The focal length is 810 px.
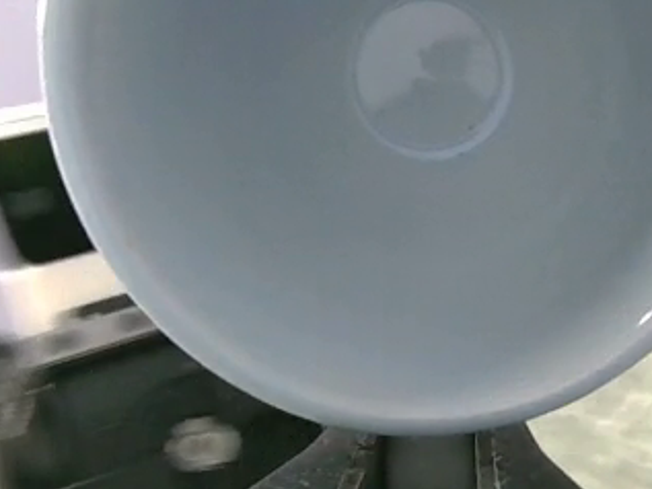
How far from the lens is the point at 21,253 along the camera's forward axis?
25.0 centimetres

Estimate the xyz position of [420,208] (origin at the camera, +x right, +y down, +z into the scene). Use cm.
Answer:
(1.5, -0.5, 12.5)

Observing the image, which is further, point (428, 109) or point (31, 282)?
point (31, 282)

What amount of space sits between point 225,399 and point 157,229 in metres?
0.14

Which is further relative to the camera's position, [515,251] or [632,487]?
[632,487]

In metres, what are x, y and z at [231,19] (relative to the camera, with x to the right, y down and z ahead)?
(-0.013, -0.031, 0.119)

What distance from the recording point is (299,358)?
10.9cm

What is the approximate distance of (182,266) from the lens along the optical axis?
11.1cm

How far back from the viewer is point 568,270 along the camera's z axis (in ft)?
0.36

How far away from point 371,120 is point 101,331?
13.9cm

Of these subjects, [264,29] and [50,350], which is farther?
[50,350]

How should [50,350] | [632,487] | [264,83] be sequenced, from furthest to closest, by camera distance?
1. [632,487]
2. [50,350]
3. [264,83]

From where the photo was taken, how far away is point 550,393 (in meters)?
0.10

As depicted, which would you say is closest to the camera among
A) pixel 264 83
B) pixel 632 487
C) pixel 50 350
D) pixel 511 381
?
pixel 511 381

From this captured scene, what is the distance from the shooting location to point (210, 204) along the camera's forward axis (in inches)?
4.61

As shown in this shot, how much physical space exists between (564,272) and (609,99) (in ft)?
0.08

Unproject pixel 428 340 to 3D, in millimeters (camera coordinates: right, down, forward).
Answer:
(14, 13, 112)

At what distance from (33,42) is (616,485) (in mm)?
589

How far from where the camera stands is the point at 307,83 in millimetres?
128

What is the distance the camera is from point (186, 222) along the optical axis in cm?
11.4

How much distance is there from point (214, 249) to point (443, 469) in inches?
1.80

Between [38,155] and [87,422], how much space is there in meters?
0.07

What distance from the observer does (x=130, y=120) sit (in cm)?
11.1
